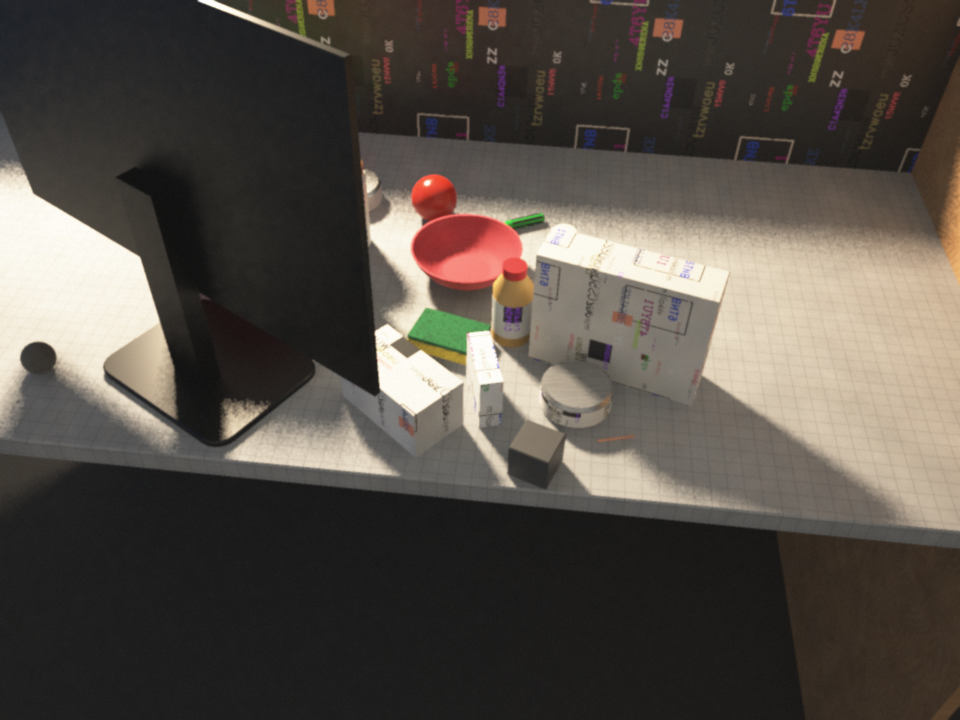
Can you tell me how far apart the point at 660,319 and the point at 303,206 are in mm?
431

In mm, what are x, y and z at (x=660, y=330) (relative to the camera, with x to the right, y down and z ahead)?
(204, -33, 1012)

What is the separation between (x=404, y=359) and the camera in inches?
40.03

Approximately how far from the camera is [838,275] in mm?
1254

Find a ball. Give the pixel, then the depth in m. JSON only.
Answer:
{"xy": [434, 197], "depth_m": 1.278}

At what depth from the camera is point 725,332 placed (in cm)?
116.4

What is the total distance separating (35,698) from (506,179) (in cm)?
133.0

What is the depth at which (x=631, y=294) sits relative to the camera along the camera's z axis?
3.262ft

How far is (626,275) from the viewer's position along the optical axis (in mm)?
985

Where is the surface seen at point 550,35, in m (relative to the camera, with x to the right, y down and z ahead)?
(0.106, -0.489, 1.352)

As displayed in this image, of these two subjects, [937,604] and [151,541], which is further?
[151,541]

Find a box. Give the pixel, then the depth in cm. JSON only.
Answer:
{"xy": [484, 379], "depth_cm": 99.4}

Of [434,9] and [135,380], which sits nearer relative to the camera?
[135,380]

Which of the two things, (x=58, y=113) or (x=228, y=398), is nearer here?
(x=58, y=113)

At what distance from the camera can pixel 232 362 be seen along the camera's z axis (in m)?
1.094

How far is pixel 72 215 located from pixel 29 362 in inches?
7.19

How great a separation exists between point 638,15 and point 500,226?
384 mm

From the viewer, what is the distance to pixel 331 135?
69.3 cm

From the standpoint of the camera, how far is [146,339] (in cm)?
112.0
